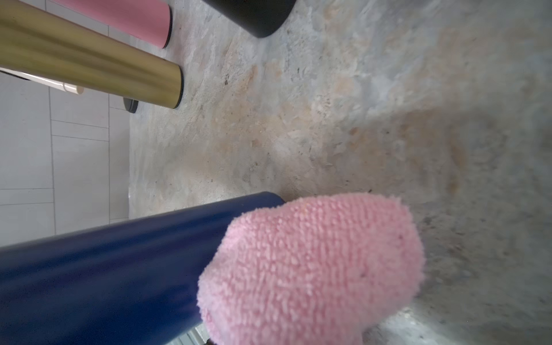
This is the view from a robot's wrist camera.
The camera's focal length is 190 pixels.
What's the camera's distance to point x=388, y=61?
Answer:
111 mm
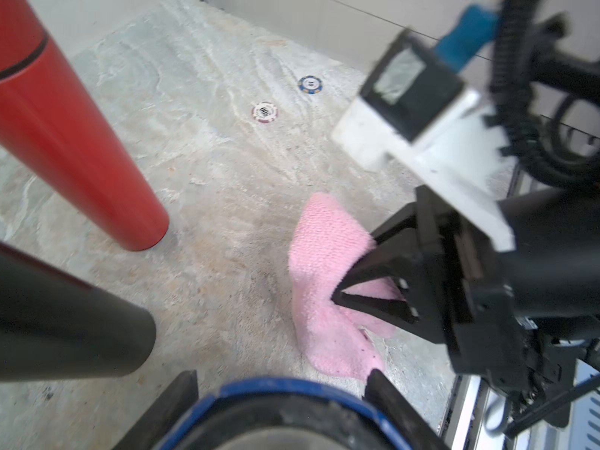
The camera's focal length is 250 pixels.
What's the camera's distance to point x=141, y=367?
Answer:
225 mm
